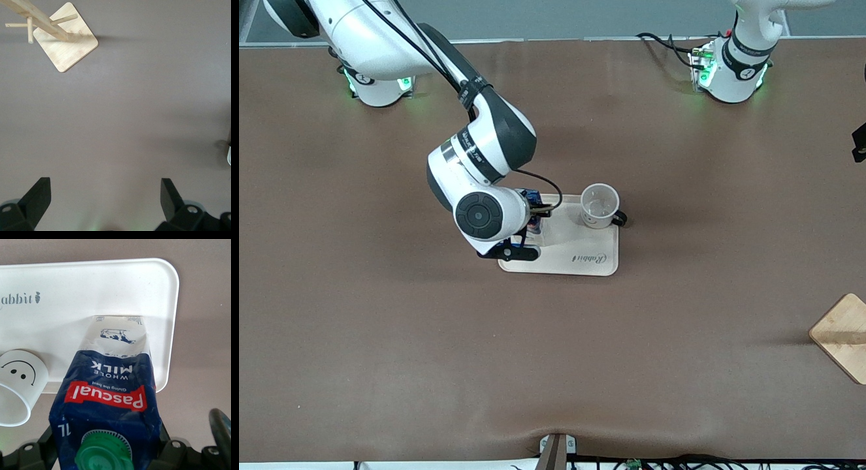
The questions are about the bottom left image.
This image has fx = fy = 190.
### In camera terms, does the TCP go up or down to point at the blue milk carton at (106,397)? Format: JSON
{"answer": "up"}

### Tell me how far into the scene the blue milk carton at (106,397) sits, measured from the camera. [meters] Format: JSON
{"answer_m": 0.123}

